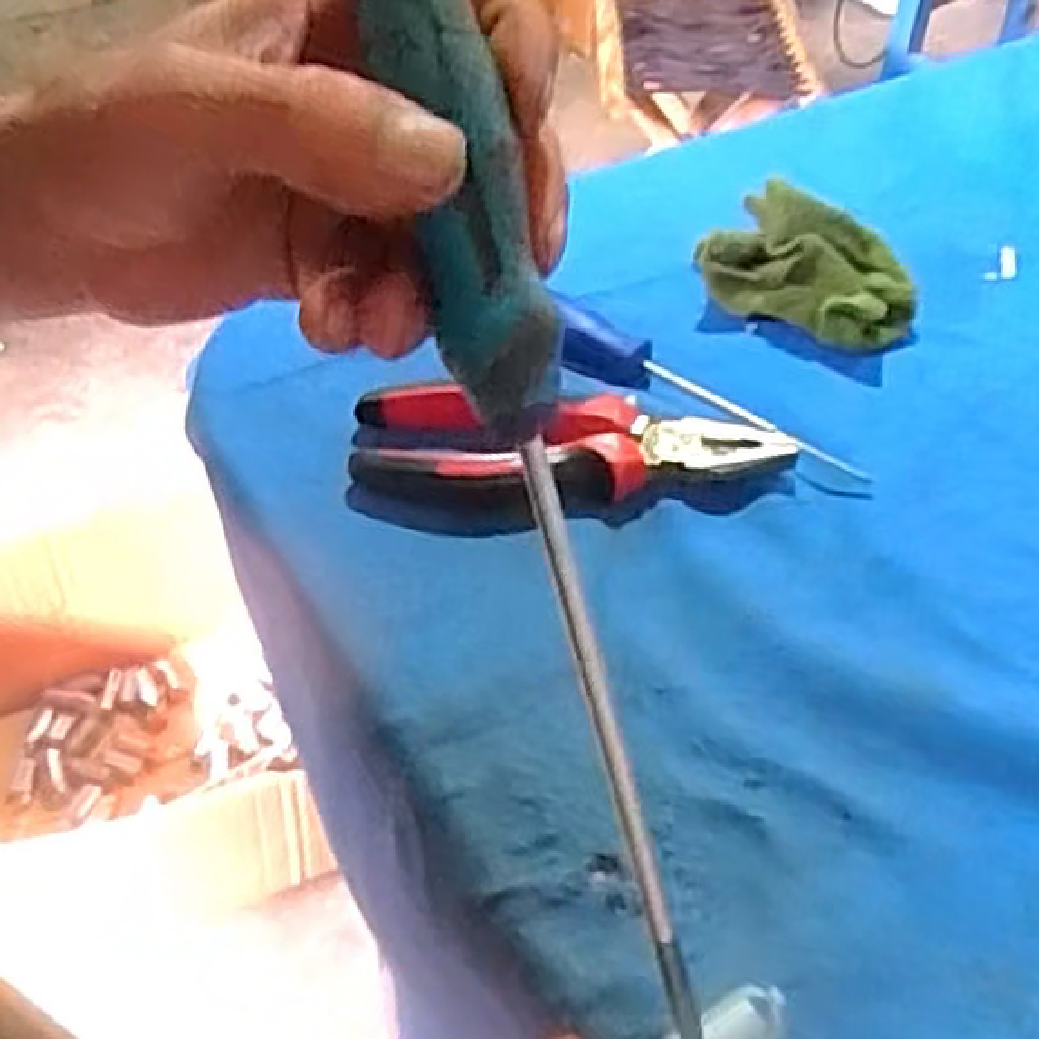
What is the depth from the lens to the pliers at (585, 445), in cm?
45.8
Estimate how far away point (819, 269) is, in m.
0.511
